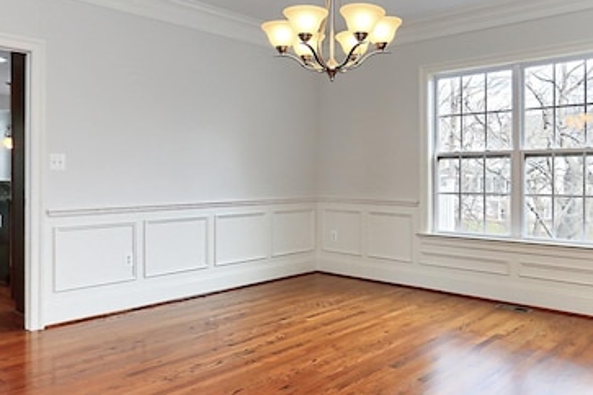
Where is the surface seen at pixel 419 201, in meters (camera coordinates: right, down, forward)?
(1.23, 0.04, 5.49)

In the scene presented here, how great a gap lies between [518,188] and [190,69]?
3185 mm

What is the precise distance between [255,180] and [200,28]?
161cm

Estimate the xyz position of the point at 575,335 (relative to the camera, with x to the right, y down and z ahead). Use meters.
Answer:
(2.03, 1.00, 3.96)

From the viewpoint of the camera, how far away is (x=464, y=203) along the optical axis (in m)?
5.29

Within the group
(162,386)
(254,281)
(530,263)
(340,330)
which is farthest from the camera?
(254,281)

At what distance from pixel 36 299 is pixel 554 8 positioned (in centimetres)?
474

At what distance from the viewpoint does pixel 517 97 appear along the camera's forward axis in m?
4.89

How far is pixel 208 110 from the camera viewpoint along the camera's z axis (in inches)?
206

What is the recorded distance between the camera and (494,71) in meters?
5.05

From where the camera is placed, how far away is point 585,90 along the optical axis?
178 inches

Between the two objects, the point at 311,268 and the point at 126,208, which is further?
the point at 311,268

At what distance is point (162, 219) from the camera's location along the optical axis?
487cm

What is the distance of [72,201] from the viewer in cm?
425

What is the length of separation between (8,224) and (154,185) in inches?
64.1

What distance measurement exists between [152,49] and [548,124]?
3.49 metres

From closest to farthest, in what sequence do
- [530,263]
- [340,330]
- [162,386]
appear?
1. [162,386]
2. [340,330]
3. [530,263]

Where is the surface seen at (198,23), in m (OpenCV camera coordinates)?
(-0.91, -1.61, 5.05)

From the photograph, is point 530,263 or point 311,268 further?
point 311,268

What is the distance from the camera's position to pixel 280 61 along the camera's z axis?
19.6 ft

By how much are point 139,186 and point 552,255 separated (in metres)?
3.59

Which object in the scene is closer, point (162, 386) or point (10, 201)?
point (162, 386)

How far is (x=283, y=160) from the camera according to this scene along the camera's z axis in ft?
19.7
